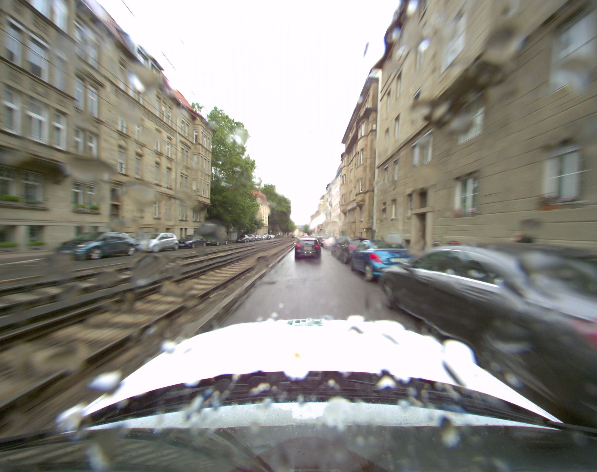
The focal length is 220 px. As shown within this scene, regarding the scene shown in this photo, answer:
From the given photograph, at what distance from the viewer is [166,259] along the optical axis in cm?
1212

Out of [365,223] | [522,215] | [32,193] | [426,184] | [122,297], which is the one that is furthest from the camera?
[365,223]

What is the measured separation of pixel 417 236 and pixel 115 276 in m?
14.7

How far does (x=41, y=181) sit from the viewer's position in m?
13.9

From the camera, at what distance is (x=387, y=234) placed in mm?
18375

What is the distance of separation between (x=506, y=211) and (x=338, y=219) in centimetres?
4177

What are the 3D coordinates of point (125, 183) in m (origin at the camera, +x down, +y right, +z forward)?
(-4.52, -15.79, 19.89)

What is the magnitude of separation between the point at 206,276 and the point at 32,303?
4.14 m

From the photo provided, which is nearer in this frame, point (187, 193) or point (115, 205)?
point (115, 205)

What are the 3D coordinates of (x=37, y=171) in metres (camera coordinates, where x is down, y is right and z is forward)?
(-3.77, -16.00, 13.46)

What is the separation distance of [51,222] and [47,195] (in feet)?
5.48

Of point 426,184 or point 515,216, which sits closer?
point 515,216

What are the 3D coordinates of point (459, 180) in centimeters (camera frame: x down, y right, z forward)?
(-246, 724, 1030)

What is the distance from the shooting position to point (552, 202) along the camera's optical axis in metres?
6.51

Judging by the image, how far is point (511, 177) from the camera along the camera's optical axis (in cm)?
739

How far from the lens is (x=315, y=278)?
8011mm

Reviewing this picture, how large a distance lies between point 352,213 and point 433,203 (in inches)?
838

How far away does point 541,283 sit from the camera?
200 cm

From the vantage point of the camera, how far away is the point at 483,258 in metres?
2.61

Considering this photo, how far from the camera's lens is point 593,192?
526cm

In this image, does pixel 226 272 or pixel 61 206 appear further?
pixel 61 206

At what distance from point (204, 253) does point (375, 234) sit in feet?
57.5

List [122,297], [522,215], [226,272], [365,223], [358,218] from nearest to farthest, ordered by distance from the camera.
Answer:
[122,297]
[522,215]
[226,272]
[365,223]
[358,218]
